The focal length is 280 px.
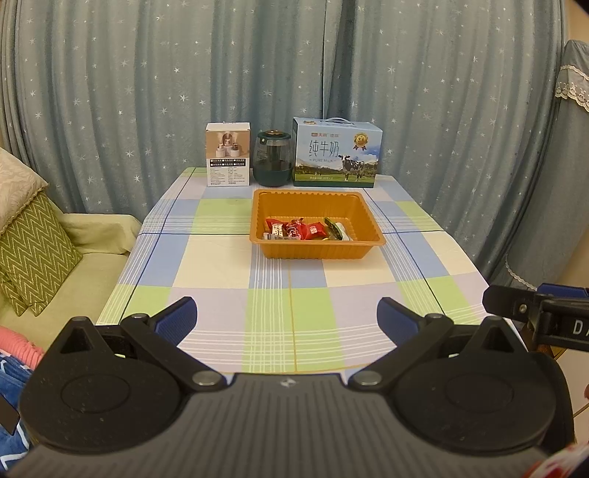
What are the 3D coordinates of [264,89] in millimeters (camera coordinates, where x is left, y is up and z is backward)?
(85, 543, -940)

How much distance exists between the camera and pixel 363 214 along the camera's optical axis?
63.4 cm

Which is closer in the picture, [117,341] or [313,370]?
[117,341]

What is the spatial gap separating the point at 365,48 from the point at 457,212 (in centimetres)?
96.0

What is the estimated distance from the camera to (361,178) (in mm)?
876

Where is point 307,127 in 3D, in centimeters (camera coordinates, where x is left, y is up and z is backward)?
(-6.1, 31.0, -77.3)

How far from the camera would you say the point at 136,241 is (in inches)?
22.92

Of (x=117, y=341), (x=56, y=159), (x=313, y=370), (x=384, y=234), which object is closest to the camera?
(x=117, y=341)

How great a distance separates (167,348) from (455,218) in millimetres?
1535

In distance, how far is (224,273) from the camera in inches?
20.59

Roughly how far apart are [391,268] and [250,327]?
32.7cm

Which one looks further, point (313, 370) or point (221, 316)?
point (221, 316)

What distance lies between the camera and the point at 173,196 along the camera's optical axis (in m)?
0.769

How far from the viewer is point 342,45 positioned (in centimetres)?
79.3

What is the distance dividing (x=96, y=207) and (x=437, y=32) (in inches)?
65.66

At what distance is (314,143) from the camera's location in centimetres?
80.2

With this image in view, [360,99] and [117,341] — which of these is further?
[360,99]

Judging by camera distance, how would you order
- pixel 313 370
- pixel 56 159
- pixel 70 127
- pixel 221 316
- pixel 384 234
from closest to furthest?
pixel 313 370, pixel 221 316, pixel 384 234, pixel 70 127, pixel 56 159

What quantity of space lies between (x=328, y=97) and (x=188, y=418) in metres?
0.985

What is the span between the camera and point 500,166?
1.025 m

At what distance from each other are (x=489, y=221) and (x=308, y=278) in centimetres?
120.5

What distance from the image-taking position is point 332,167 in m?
0.846

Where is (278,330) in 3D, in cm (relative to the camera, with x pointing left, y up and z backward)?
(1.5, -15.7, -42.1)
